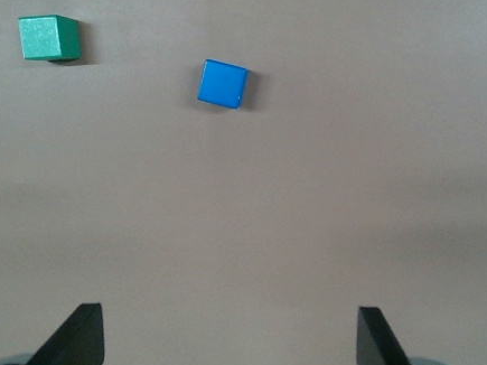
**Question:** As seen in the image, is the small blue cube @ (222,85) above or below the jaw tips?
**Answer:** Above

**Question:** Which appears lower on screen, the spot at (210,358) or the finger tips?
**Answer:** The spot at (210,358)

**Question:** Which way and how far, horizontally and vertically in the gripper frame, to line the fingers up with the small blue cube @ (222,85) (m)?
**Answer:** Left by 0.034 metres / up by 0.106 metres

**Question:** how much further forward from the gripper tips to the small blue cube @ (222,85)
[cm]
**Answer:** 36.1 centimetres

